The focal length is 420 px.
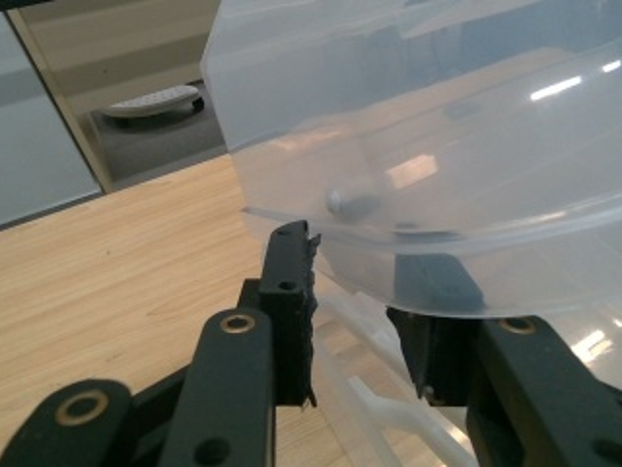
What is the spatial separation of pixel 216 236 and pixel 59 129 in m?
1.110

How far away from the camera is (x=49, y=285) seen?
0.349 metres

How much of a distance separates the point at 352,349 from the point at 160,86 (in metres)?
1.274

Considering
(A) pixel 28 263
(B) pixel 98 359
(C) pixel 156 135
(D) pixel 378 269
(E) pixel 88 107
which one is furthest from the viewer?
(C) pixel 156 135

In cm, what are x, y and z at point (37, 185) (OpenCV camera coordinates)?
(-84.3, -14.7, 127.9)

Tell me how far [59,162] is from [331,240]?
1.412 m

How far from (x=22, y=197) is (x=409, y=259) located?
1506 mm

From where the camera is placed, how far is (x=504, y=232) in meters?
0.072

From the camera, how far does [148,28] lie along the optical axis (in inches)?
47.68

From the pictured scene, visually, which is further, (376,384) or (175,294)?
(175,294)

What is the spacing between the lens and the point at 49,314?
1.069 ft

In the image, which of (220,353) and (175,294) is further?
(175,294)

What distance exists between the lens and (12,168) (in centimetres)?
121.3

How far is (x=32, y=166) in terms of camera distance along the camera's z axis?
123.9cm

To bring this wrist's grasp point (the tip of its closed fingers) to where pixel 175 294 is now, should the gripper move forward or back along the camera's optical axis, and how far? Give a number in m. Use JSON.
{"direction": "forward", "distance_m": 0.216}

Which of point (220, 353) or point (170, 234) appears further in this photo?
point (170, 234)

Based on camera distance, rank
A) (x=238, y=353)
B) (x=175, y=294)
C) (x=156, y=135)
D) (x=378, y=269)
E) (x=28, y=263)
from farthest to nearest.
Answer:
(x=156, y=135)
(x=28, y=263)
(x=175, y=294)
(x=378, y=269)
(x=238, y=353)

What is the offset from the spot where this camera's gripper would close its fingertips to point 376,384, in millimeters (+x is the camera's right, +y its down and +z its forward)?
(31, 87, 147)

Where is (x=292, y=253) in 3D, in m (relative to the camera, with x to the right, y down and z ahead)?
(-0.004, 0.004, 0.092)

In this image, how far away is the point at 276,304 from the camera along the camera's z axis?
0.252 feet

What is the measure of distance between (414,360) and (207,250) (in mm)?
297

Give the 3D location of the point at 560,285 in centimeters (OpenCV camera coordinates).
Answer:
(4.3, 0.9, 7.2)

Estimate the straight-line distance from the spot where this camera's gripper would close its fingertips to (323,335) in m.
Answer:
0.187

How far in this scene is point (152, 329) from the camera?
30.7 centimetres

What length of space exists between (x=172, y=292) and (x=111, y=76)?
1.143 meters

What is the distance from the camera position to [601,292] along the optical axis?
0.072 meters

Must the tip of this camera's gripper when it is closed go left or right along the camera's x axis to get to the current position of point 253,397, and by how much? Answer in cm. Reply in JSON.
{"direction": "left", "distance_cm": 1.7}
